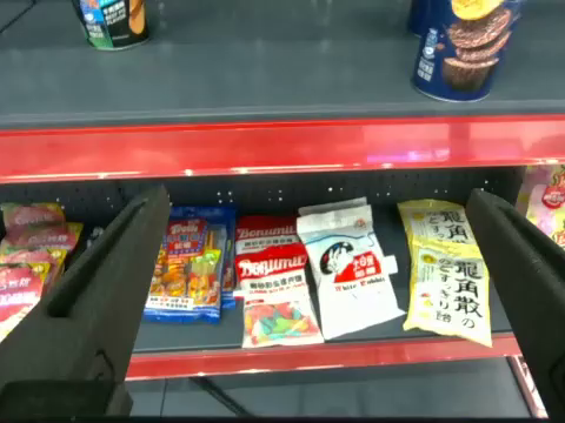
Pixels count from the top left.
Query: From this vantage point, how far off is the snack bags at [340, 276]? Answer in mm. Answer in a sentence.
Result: The snack bags at [340, 276] has a depth from the camera of 629 mm.
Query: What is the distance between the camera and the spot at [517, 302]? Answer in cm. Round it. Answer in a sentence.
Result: In camera coordinates, the spot at [517, 302] has a depth of 10 cm.
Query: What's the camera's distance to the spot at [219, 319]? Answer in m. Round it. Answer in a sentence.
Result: The estimated depth of the spot at [219, 319] from the camera is 0.62 m.
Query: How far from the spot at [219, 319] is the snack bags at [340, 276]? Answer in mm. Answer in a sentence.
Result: The snack bags at [340, 276] and the spot at [219, 319] sit about 208 mm from each other.
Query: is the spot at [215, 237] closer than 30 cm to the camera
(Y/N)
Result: N
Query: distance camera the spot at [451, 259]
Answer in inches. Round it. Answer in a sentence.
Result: The spot at [451, 259] has a depth from the camera of 26 in.
